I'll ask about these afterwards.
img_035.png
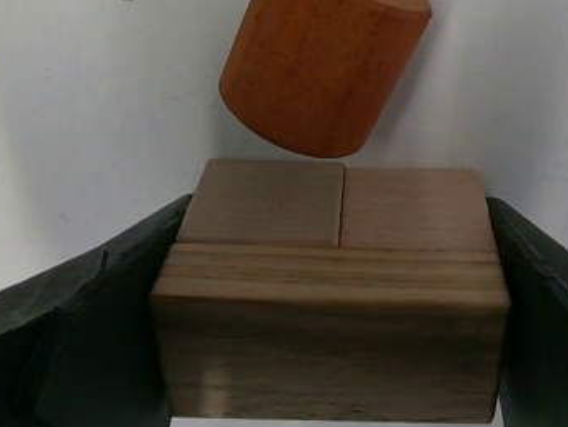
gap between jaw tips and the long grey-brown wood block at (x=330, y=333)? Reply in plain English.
Straight-line range from the fingertips to the long grey-brown wood block at (x=330, y=333): 4.4 cm.
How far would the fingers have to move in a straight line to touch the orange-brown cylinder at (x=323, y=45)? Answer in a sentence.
The distance from the fingertips to the orange-brown cylinder at (x=323, y=45) is 5.6 cm.
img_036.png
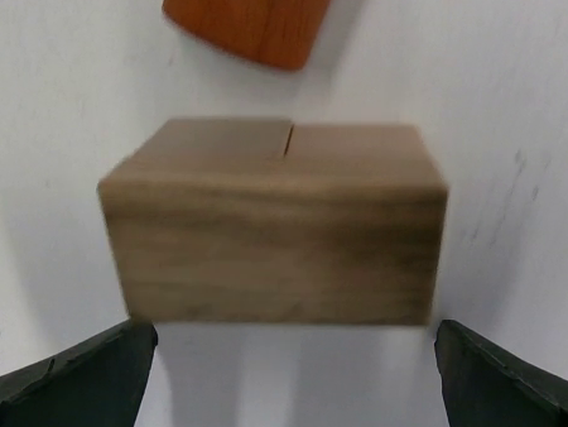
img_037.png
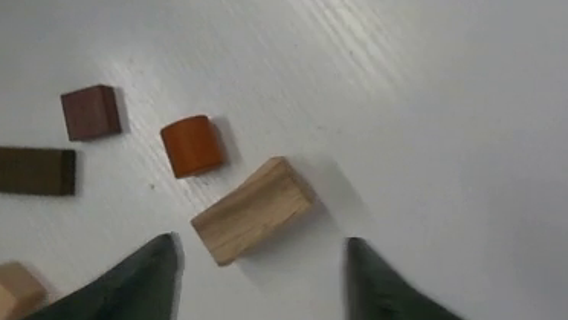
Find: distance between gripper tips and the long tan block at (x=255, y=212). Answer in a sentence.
The gap between the jaw tips and the long tan block at (x=255, y=212) is about 16.2 cm.
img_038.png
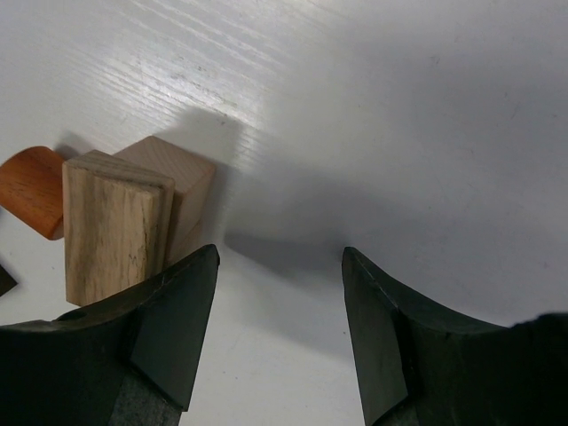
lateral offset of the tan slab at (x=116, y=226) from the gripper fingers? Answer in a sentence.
The sideways correction needed to align the end effector with the tan slab at (x=116, y=226) is 4.9 cm to the left.
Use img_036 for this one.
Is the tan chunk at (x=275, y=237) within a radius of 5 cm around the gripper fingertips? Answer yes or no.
No.
